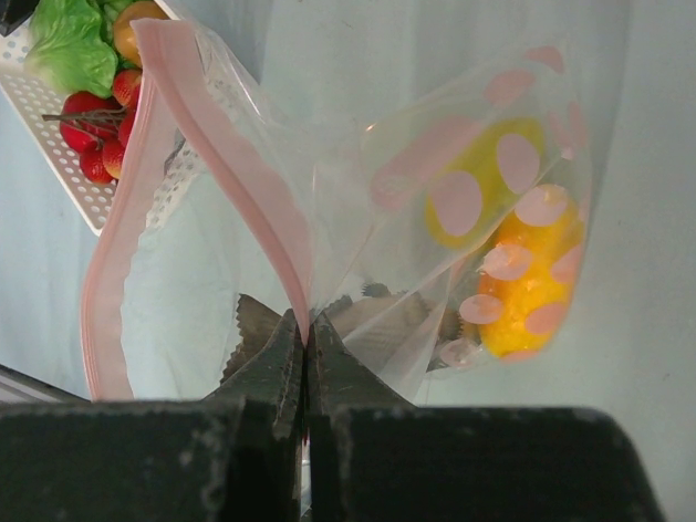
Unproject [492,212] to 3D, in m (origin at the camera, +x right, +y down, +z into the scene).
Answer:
(0.093, -0.031, 0.318)

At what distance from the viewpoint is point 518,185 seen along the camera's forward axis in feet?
1.049

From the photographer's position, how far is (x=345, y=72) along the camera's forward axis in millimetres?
413

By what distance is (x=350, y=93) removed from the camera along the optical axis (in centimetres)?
41.2

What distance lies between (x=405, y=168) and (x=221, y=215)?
0.657ft

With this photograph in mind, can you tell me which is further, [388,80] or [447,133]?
[388,80]

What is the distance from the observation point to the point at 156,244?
1.714 feet

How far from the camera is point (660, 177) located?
320mm

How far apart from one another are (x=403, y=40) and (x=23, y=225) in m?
0.578

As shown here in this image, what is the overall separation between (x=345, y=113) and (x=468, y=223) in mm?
159

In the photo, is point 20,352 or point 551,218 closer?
point 551,218

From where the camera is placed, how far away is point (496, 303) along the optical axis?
1.053ft

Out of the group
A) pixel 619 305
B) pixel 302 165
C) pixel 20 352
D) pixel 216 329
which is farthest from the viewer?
pixel 20 352

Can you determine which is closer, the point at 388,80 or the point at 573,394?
the point at 573,394

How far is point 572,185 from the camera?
13.28 inches

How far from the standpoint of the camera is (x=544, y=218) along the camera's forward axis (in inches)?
12.20

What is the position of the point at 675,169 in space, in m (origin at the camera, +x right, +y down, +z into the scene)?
(0.206, -0.058, 0.316)

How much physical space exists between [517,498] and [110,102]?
53.1 cm

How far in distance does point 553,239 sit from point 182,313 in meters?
0.378

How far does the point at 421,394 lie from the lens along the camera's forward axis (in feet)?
1.284

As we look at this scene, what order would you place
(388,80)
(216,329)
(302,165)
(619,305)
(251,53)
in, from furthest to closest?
(216,329)
(251,53)
(302,165)
(388,80)
(619,305)

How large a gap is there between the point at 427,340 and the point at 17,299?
2.034ft

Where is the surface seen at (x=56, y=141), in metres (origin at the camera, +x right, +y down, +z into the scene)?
(-0.324, -0.134, 0.503)
